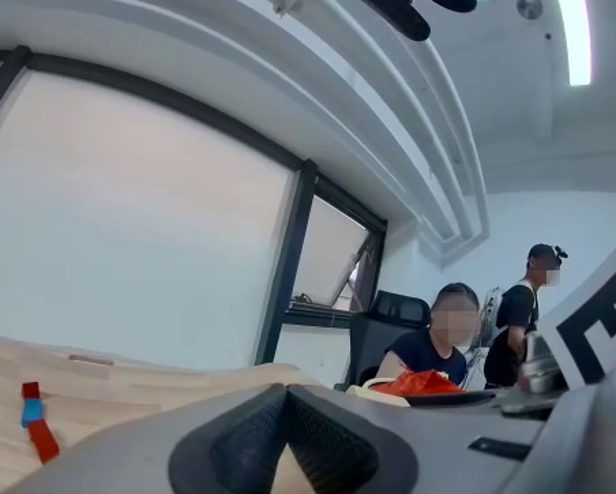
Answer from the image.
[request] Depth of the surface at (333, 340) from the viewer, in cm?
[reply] I'd estimate 134.2cm.
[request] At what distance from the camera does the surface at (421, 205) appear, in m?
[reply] 1.700m from the camera.
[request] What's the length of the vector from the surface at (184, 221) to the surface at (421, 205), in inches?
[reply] Roughly 69.8in.
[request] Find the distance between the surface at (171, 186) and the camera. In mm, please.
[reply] 769mm from the camera.
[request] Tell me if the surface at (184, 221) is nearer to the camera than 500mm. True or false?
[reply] false
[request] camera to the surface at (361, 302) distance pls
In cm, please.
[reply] Roughly 165.7cm.
